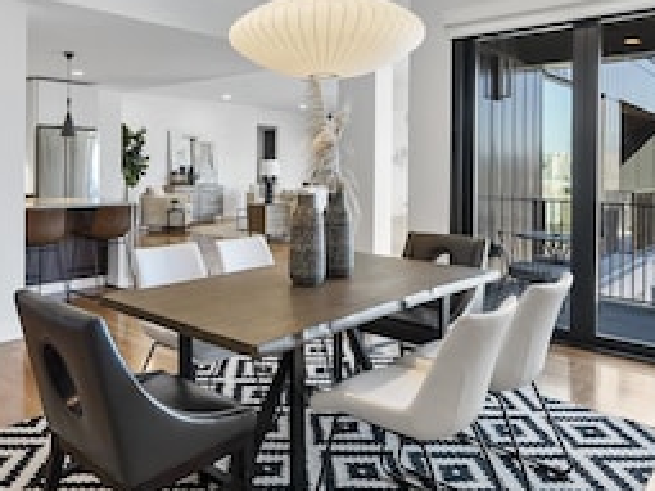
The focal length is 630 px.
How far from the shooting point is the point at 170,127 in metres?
11.7

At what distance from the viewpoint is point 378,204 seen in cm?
574

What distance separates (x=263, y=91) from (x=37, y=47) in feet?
19.6

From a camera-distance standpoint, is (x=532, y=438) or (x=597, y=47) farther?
(x=597, y=47)

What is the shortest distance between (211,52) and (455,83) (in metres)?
2.41

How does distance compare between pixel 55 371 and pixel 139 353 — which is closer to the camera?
pixel 55 371

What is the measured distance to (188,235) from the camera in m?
10.3

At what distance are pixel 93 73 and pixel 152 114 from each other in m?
4.45

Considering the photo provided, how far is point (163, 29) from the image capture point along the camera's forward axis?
4691 mm

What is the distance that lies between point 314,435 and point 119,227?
3.20 m

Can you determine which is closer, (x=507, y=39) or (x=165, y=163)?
(x=507, y=39)

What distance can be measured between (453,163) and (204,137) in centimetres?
859

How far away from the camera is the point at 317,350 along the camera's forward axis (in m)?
4.17

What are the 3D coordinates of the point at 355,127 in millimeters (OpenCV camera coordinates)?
(194, -1047, 5414)

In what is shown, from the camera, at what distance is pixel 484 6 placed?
4392mm

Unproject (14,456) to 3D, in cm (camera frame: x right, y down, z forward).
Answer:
(-128, 84, 249)

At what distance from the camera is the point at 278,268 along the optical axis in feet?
9.79

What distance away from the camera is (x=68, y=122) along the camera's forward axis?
6546 millimetres

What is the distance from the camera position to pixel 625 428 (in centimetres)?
318

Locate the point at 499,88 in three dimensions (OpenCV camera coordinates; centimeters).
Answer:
(123, -121, 485)

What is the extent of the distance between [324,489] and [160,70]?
5.60 metres

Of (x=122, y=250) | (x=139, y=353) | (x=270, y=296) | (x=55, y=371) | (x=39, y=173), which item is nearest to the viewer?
(x=55, y=371)

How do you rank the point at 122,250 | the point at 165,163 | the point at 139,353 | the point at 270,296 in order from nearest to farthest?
the point at 270,296, the point at 139,353, the point at 122,250, the point at 165,163
